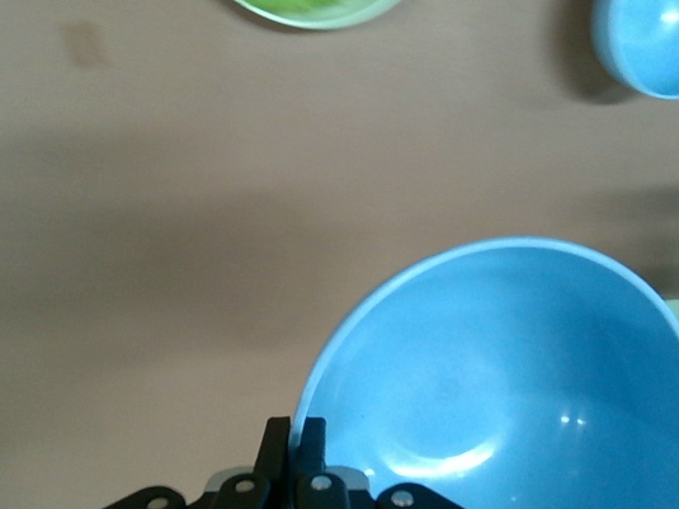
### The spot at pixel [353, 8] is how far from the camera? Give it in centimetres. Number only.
35.9

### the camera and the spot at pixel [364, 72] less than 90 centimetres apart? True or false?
True

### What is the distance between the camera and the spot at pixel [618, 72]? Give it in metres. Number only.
0.397

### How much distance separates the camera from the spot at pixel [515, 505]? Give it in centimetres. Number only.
17.9

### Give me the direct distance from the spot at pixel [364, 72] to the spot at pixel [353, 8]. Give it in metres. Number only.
0.054

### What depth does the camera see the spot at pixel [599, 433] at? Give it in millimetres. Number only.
174

